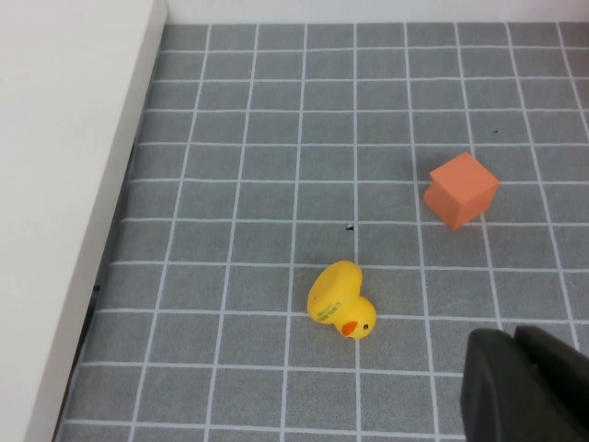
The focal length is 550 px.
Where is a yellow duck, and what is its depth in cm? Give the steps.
Pixel: (336, 303)
Edges: (315, 282), (375, 313)
Span in the image = sqrt((375 - 315)^2 + (313 - 282)^2) = 68 px
Physical span ≈ 4.7 cm
Distance from the camera = focal length * physical span / span in the image = 550 * 4.7 / 68 = 38.0 cm
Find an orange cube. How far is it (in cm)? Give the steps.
Pixel: (463, 188)
Edges: (436, 213), (482, 167)
Span in the image = sqrt((482 - 436)^2 + (213 - 167)^2) = 65 px
Physical span ≈ 4.9 cm
Distance from the camera = focal length * physical span / span in the image = 550 * 4.9 / 65 = 41.5 cm
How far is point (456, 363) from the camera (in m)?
0.380
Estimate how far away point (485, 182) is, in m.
0.414
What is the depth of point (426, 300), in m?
0.407
